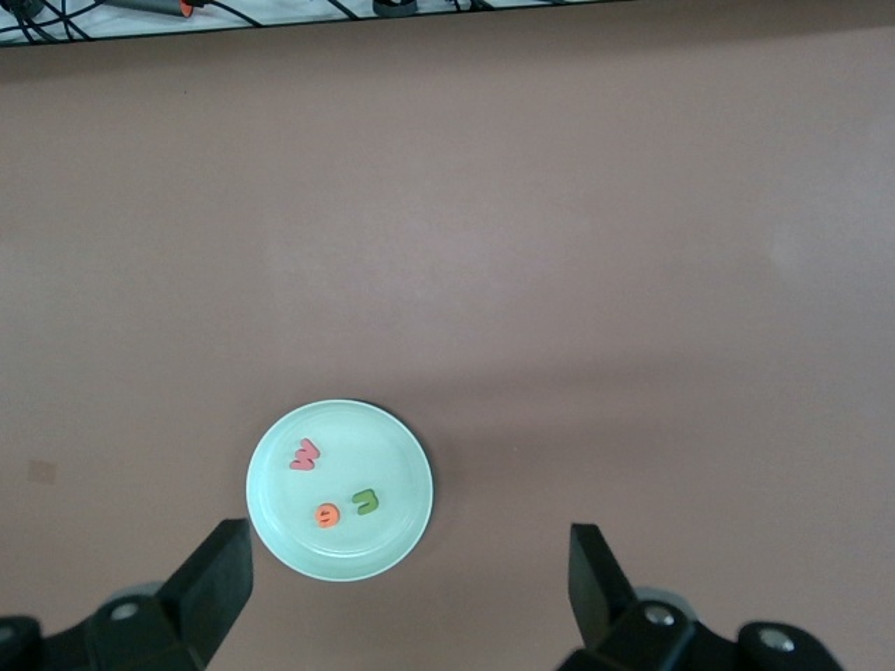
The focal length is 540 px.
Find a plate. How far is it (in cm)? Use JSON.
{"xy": [340, 474], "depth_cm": 59.4}
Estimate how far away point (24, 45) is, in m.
0.570
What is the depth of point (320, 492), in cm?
59.5
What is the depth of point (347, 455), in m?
0.593
